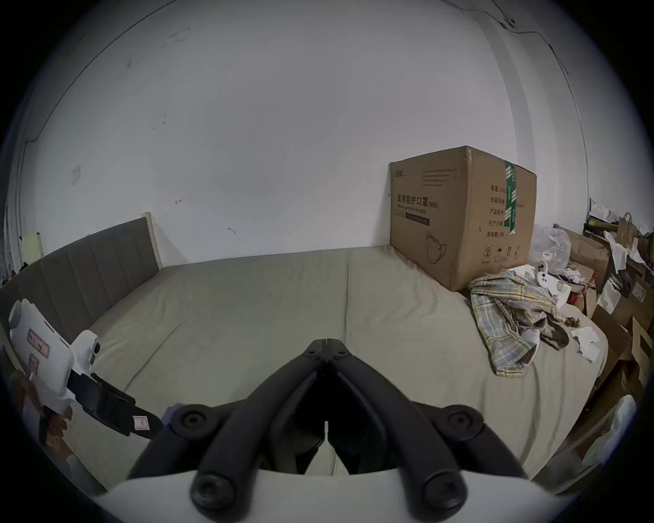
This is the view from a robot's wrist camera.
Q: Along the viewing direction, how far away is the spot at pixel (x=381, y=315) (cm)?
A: 50.2
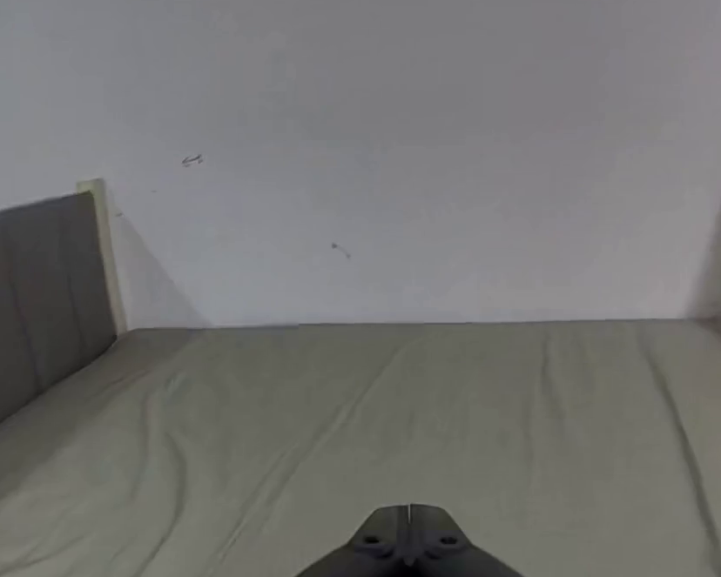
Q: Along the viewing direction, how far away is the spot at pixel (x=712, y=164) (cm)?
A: 89.3
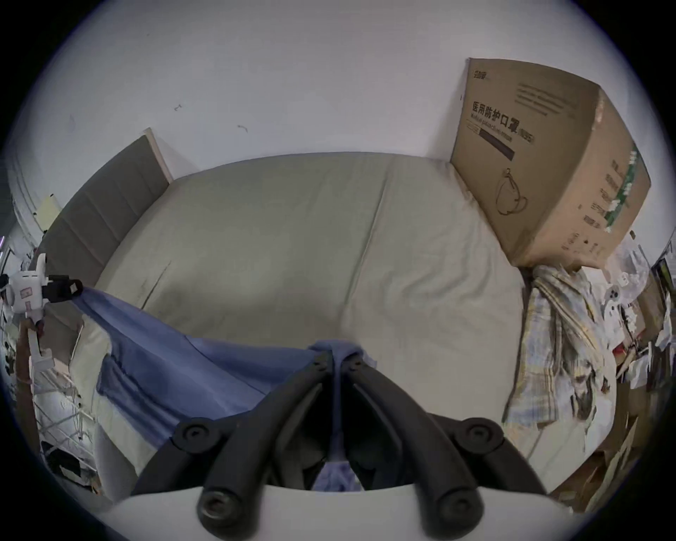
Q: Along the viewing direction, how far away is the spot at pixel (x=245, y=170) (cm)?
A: 71.2
